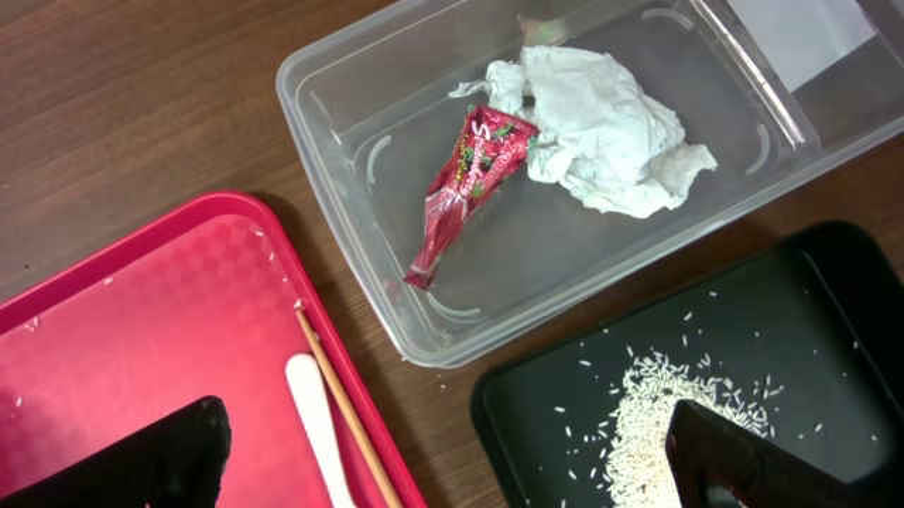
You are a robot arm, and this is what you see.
**Question:** Are my fingertips within 20 inches of the white tissue @ column 613, row 153?
**Answer:** yes

**Question:** From the fingertips, how far forward (along the gripper axis) is the black tray @ column 808, row 301?
**Answer:** Looks like 7.9 inches.

**Question:** The black tray @ column 808, row 301 sits on which side of the fingers, left or right?
**Answer:** I'm going with right.

**Question:** Is the target, the red snack wrapper @ column 497, row 136, left or right of where the fingers are?
**Answer:** That's right.

